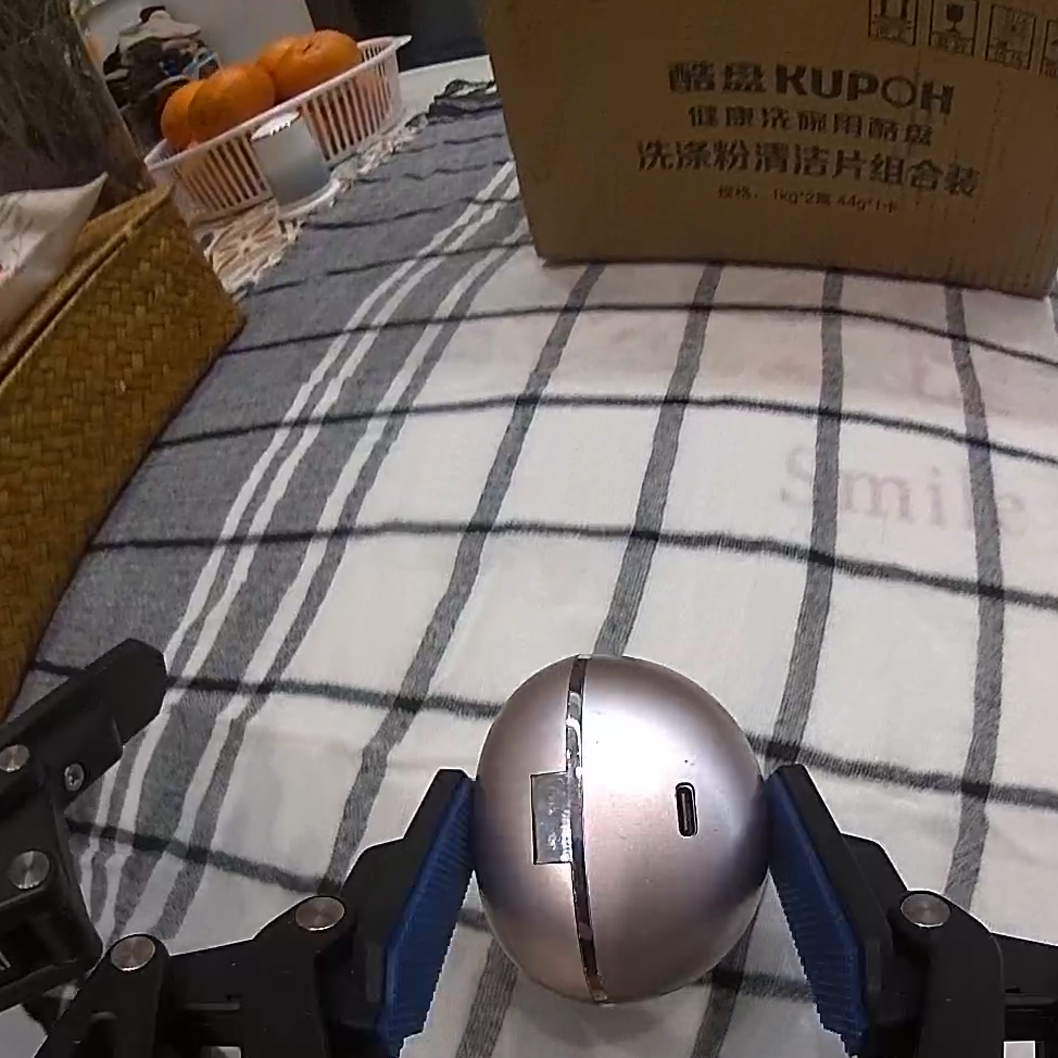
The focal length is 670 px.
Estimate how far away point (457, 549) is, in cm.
20.0
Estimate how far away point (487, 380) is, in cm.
23.8
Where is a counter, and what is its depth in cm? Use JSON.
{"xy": [1043, 537], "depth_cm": 17.6}
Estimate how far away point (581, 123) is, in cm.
20.5
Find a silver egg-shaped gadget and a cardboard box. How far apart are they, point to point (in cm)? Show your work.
Silver egg-shaped gadget: pixel (621, 846), depth ≈ 9.9 cm
Cardboard box: pixel (798, 102), depth ≈ 18.2 cm
Offset across the image ≈ 22.7 cm
Depth offset = 18.2 − 9.9 = 8.3 cm
Straight-line distance = √(offset across the image² + depth offset²) = √(22.7² + 8.3²) = 24.2 cm
